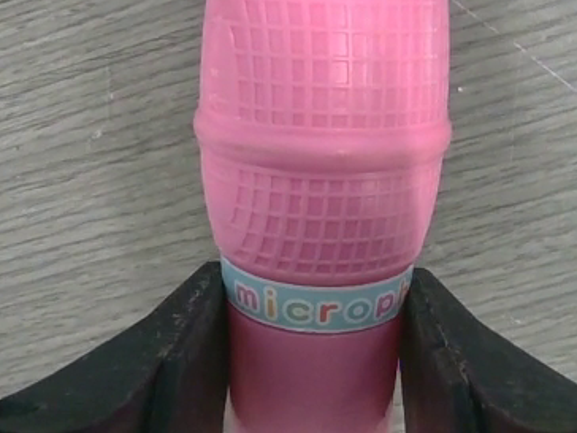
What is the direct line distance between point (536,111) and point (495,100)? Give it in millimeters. 9 mm
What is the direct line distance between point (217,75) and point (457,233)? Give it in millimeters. 70 mm
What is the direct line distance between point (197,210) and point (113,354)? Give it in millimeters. 67 mm
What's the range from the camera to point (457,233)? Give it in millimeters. 152 mm
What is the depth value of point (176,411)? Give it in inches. 3.6 in
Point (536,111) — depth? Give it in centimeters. 14.2 cm
